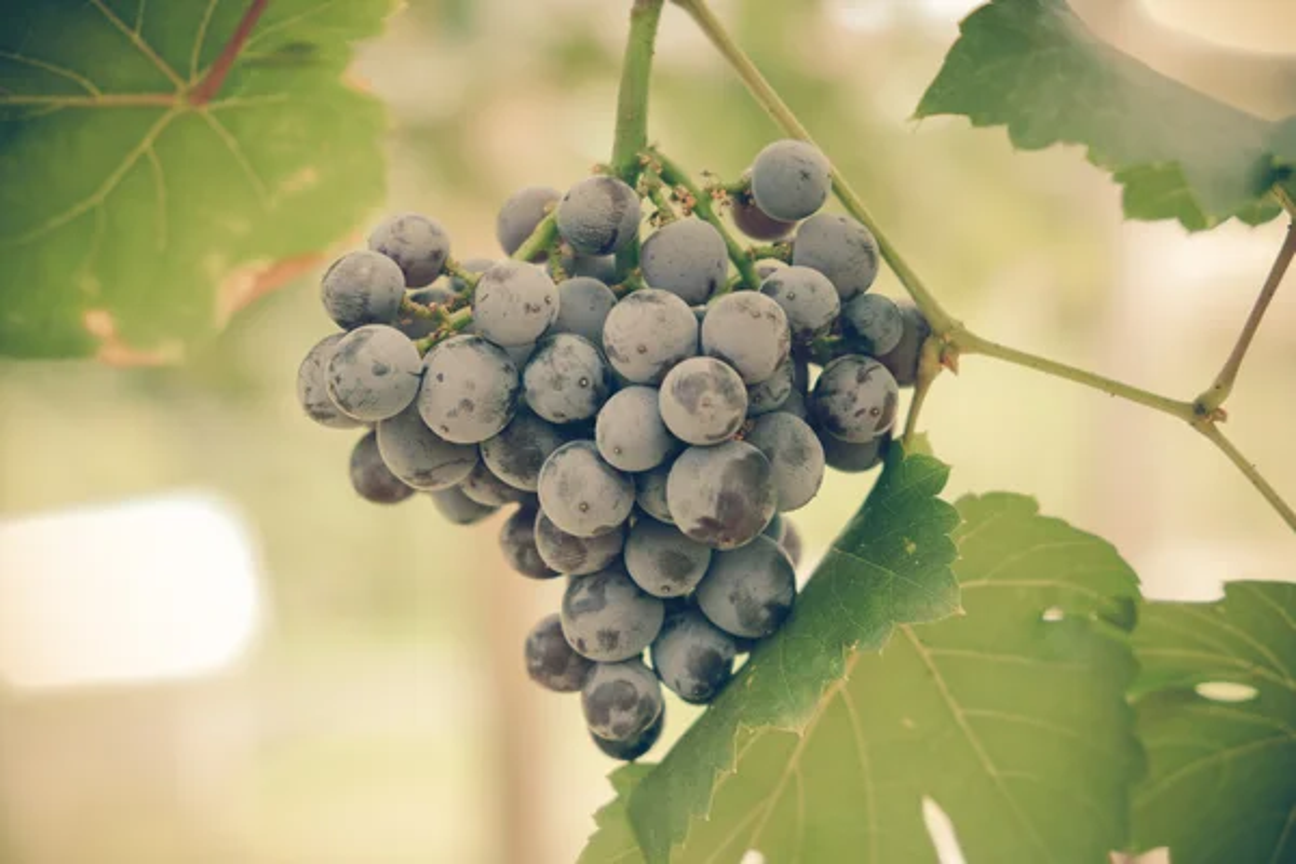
Edge to edge, the bunch of grapes located at x=623, y=409 spans 3.7 in.
For the grape located at x=467, y=389, the width is 0.6 in.
At full length, the grape stem located at x=707, y=214 measures close to 1.1 in.
Straight-line distance, the grape located at x=467, y=389 to the grape stem located at x=707, y=214: 2.0 in.
